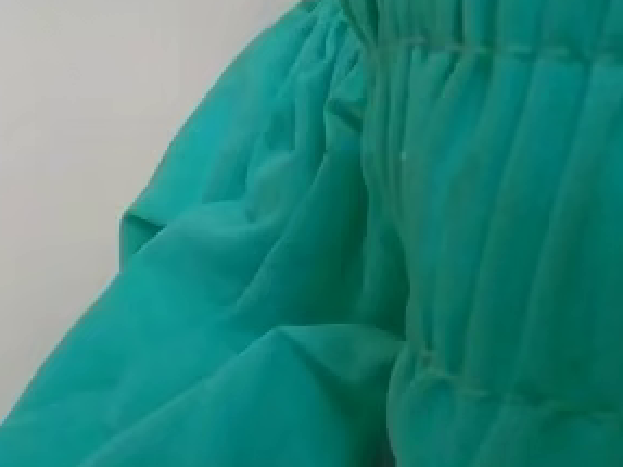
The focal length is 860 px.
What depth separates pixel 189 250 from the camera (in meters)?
0.126

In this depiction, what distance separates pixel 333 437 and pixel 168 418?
0.019 meters

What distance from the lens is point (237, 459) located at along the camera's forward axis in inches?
3.50

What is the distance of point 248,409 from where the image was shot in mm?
91

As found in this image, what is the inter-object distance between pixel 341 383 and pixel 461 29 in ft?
0.137

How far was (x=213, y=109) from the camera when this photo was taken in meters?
0.156

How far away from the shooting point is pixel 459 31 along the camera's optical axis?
64 millimetres

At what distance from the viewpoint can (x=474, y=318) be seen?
0.061m

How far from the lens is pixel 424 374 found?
0.064 metres

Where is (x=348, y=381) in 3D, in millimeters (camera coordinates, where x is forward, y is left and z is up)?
(91, -4, -16)

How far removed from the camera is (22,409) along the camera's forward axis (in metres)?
0.114

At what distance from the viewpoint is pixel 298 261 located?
0.116m

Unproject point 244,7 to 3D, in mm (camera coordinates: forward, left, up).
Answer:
(248, 18, 61)

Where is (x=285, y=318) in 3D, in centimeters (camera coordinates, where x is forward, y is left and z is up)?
(11.4, 0.3, -1.1)
